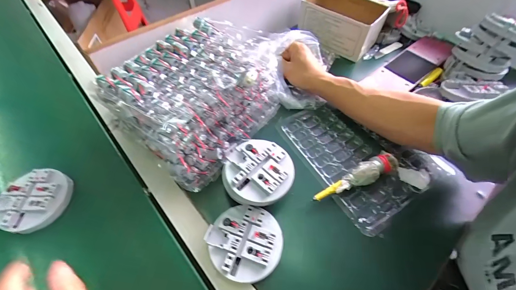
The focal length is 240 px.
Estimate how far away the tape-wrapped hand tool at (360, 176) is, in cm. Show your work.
Edge pixels: (312, 197), (398, 162)
Actual size across the view ≈ 15.0 cm
Size in the image = √((398 - 312)² + (197 - 162)²) = 93 px
Distance = focal length × actual size / size in the image = 240 × 15.0 / 93 = 38.7 cm
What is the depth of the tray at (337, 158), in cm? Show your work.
Edge pixels: (286, 117), (380, 233)
Actual size across the view ≈ 27.5 cm
Size in the image = √((380 - 286)² + (233 - 117)²) = 149 px
Distance = focal length × actual size / size in the image = 240 × 27.5 / 149 = 44.3 cm
